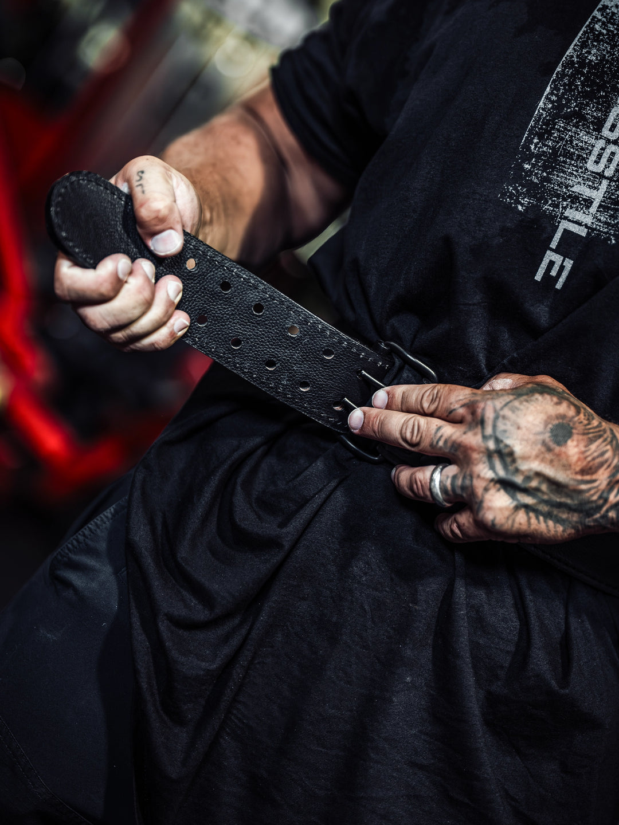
> How far does the metal belt buckle extend at its longest, in centimetres? Roughly is fine.
8 cm
> Grasp planning: width of the black leather weight lifting belt, in centimetres? Roughly is fine.
6 cm
> What's the camera's distance to the metal belt buckle, in centimetres? Roughly is fine.
52 cm
